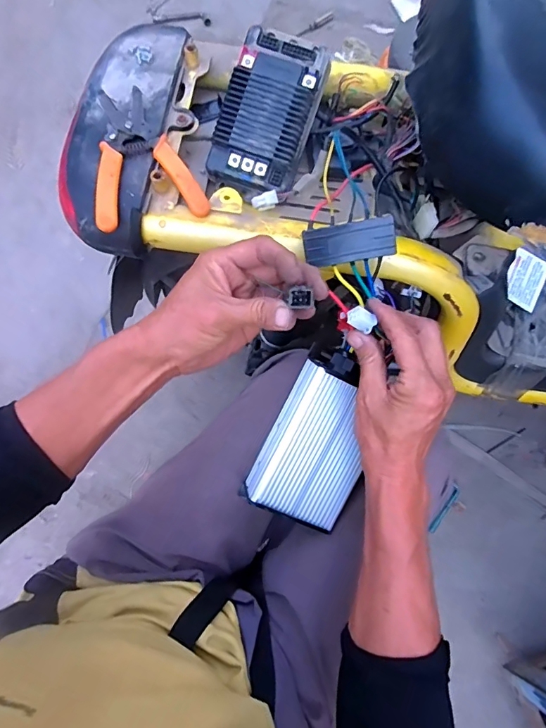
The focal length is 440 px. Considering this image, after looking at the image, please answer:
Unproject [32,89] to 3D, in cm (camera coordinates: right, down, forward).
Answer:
(-64.7, -73.9, 118.8)

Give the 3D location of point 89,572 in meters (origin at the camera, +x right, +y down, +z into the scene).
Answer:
(-0.191, 0.217, 0.461)

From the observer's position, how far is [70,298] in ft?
3.330

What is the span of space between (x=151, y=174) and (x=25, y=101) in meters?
1.063

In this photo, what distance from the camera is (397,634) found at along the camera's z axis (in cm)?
33.2

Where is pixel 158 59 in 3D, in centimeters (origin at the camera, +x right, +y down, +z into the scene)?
(-12.2, -32.5, 47.1)

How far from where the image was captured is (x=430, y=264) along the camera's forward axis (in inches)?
17.07

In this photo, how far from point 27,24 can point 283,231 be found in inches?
52.50

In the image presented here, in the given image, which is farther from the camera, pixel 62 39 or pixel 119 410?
pixel 62 39

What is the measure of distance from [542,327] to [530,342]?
0.089 feet

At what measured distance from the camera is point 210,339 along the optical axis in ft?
1.136

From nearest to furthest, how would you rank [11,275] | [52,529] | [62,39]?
[52,529] < [11,275] < [62,39]

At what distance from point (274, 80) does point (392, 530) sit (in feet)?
1.423

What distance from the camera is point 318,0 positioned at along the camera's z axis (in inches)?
51.49

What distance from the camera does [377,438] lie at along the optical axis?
35.7cm

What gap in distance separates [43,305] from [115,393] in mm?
769

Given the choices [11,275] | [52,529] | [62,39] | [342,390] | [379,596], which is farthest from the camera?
[62,39]

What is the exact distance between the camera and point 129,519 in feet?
1.593

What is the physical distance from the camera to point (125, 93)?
45.0cm

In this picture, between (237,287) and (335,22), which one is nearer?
(237,287)

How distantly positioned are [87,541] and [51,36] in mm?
1381

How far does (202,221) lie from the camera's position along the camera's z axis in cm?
42.4

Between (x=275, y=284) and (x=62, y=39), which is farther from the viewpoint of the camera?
(x=62, y=39)
